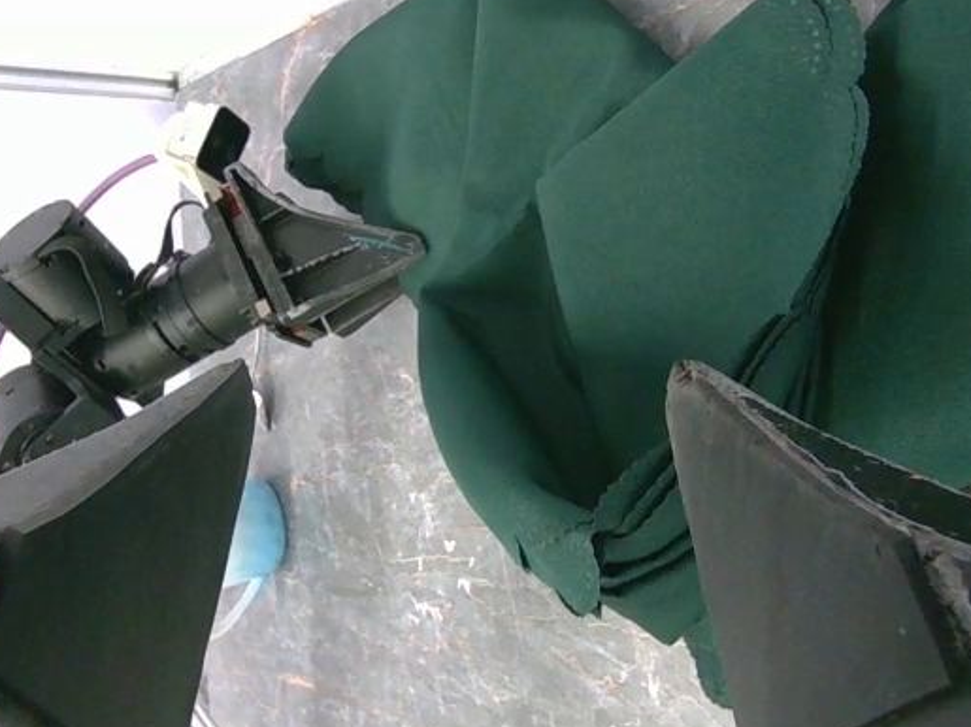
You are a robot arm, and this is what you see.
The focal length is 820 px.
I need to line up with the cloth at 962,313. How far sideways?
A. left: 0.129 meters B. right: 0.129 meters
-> B
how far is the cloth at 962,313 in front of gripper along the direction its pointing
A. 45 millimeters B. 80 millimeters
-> A
